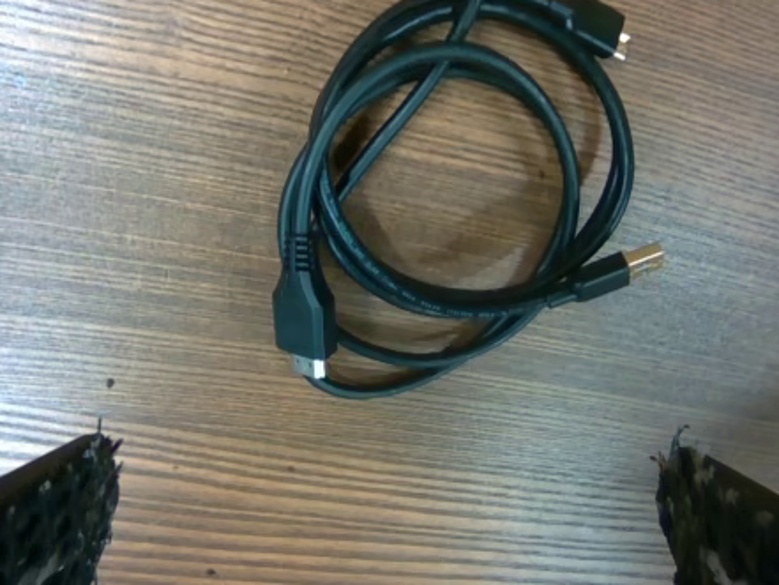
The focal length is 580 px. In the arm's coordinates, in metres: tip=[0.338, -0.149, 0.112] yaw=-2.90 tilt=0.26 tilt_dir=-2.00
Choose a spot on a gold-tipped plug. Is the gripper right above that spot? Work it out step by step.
Gold-tipped plug: at (645, 258)
Spot straight below the gripper: (340, 276)
Error right in the image ~ 0.097 m
Error up in the image ~ 0.013 m
Image right, in the arm's axes = (cos(yaw), sin(yaw)) = (cos(-2.90), sin(-2.90)) = (-0.971, -0.239)
Image up, in the arm's axes = (-sin(yaw), cos(yaw)) = (0.239, -0.971)
Move = error right * image right + error up * image up = 0.097 * (-0.971, -0.239) + 0.013 * (0.239, -0.971) = (-0.091, -0.036) m
Target = tip + move = (0.338, -0.149) + (-0.091, -0.036) = (0.247, -0.185) m
Distance to move = sqrt((-0.091)**2 + (-0.036)**2) = 0.098 m
Lined up (within 0.02 m)? 0.098 >= 0.02, so no
